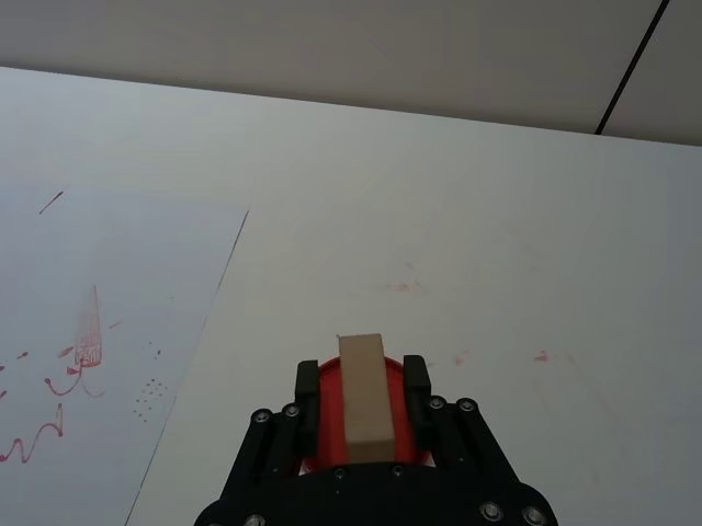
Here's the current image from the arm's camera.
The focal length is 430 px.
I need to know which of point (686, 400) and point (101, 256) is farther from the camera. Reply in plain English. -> Point (101, 256), it's more distant.
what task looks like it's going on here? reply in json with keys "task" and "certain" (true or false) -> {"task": "possibly drawing on or wiping marks off a white surface", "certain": false}
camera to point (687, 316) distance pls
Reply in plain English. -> I'd say 9.7 inches.
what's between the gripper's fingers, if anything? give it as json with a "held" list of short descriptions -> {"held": ["round red object", "tan rectangular block on top of it"]}
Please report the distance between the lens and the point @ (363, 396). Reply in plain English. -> Looks like 5.9 inches.
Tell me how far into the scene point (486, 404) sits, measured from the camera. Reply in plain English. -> About 8.4 inches.
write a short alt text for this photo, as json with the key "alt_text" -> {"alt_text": "a black robot gripper over a white table, with a marked-up sheet of paper on the left"}
